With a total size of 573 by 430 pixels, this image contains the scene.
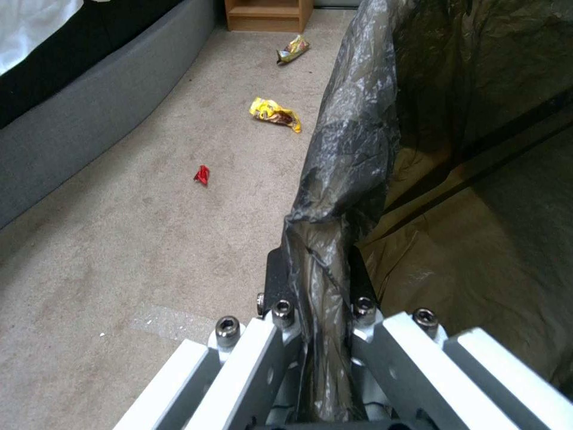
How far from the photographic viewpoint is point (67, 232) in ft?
2.136

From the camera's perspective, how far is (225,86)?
1.000 m

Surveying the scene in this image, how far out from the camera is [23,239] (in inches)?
25.42

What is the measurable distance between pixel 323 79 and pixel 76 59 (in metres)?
0.721

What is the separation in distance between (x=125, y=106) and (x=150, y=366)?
63.5 cm

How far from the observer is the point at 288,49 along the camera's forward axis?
3.650 feet

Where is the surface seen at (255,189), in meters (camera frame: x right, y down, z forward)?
(-0.072, -0.051, 0.700)

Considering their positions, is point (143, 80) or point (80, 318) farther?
point (143, 80)

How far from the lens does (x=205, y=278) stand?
564 millimetres

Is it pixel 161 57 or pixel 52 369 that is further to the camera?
pixel 161 57

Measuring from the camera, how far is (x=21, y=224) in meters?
0.674

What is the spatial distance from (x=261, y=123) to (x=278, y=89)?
16.2cm

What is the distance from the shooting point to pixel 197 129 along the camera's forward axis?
2.833ft

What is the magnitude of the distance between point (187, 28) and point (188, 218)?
0.629 meters

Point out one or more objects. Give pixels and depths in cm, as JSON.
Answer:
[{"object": "crinkly black bag", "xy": [351, 149], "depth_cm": 11.3}]

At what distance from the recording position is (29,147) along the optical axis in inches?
26.16

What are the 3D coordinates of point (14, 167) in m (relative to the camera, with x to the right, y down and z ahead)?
(-0.619, -0.086, 0.648)
